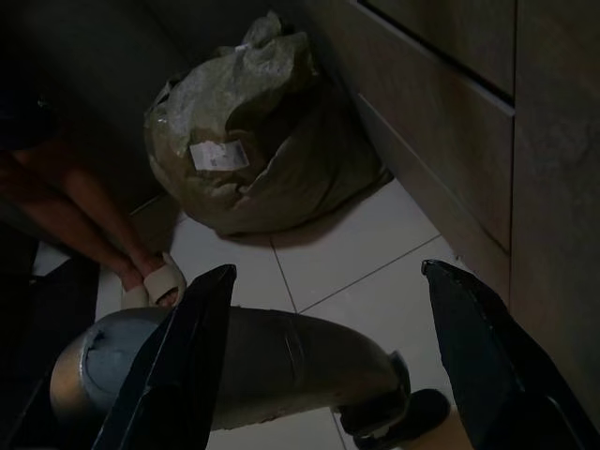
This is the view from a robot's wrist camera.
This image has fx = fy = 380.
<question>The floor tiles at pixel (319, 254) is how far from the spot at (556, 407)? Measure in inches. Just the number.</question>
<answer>34.3</answer>
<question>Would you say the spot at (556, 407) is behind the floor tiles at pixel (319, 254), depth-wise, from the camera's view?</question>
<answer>No</answer>
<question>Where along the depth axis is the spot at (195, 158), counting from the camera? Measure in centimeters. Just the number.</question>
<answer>83.5</answer>
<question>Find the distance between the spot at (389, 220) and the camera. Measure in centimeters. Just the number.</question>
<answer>91.5</answer>
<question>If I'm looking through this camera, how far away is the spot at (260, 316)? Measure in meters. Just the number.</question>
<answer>0.313</answer>
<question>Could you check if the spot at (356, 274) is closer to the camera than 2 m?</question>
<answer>Yes</answer>
